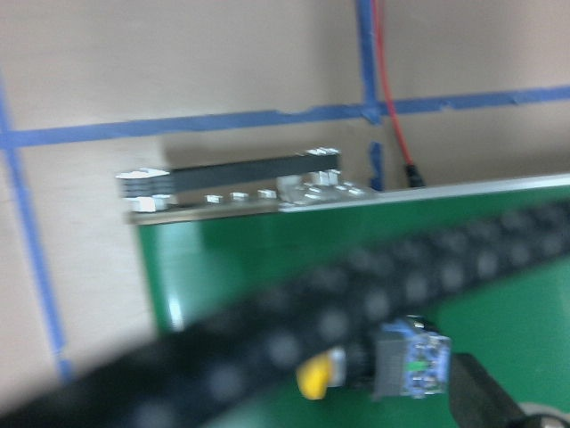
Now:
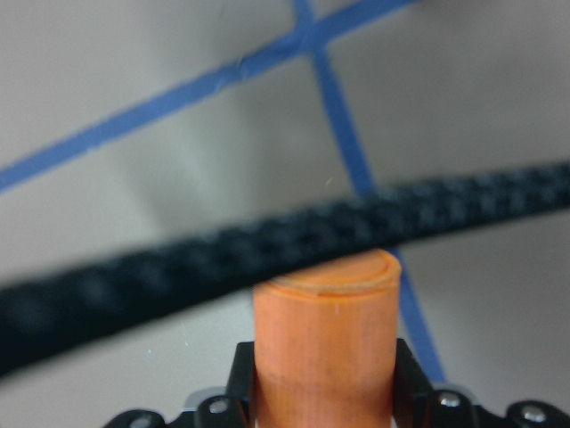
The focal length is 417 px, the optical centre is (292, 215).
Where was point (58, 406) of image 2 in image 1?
out of view
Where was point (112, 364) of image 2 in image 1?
out of view
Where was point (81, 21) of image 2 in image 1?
out of view
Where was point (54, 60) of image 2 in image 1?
out of view
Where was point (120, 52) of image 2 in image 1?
out of view
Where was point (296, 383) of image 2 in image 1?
out of view
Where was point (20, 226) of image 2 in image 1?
out of view
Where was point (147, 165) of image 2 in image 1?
out of view
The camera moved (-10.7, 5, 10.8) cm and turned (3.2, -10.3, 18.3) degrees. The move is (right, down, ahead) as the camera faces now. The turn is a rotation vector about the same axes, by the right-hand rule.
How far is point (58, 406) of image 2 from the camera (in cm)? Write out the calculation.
Same point in image 1: out of view, so can't triangulate
Depth by eye ≈ 25.3 cm
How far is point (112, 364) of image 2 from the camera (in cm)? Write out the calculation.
Same point in image 1: out of view, so can't triangulate
Depth by eye ≈ 24.1 cm
